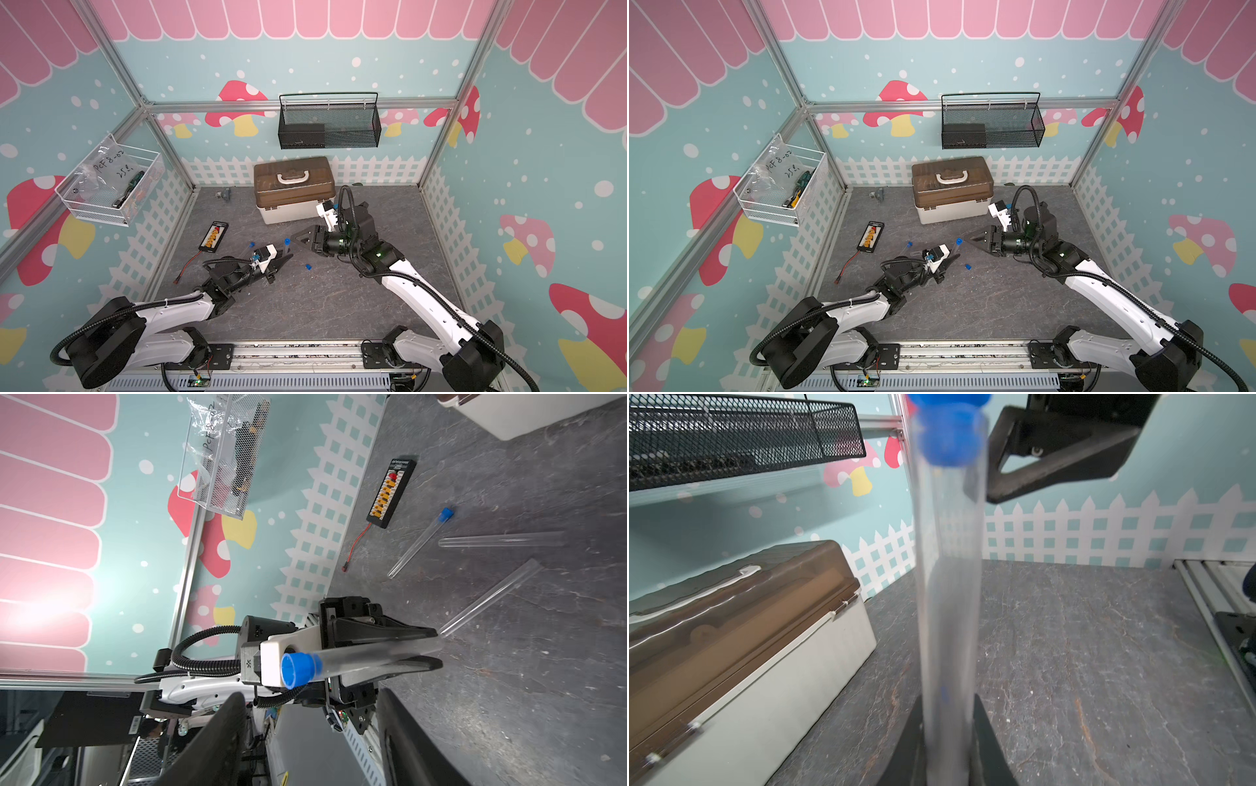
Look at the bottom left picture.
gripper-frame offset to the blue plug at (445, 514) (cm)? The fingertips need to go 23.3 centimeters right, 1.9 centimeters up and 32.8 centimeters forward.
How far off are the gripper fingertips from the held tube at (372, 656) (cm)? 7.2 centimeters, roughly.
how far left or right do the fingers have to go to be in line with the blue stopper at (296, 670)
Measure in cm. Roughly 0.7 centimeters left.
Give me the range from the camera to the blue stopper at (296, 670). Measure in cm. Somewhere near 11.6 centimeters.
